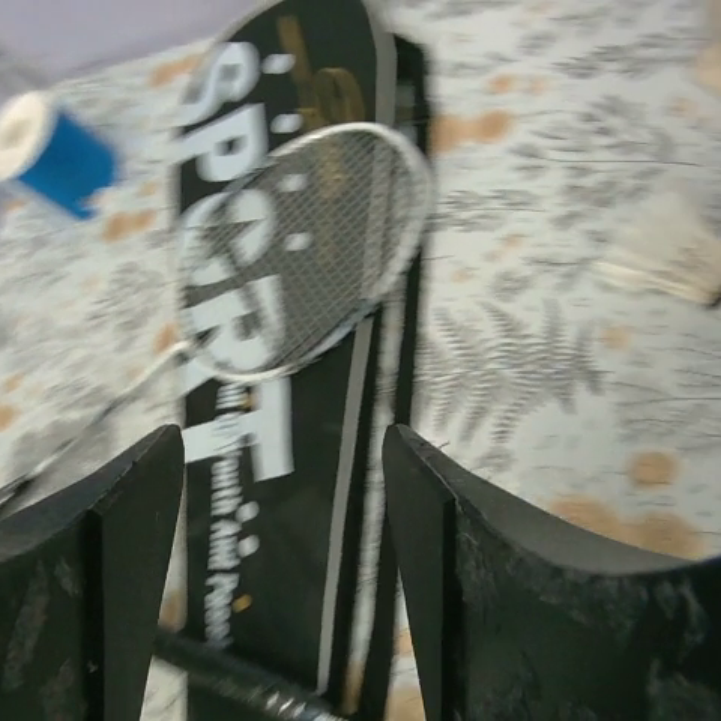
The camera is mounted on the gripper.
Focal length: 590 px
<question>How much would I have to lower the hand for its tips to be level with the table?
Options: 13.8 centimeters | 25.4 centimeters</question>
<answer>25.4 centimeters</answer>
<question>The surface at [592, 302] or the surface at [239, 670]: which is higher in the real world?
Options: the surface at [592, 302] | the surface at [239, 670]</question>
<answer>the surface at [239, 670]</answer>
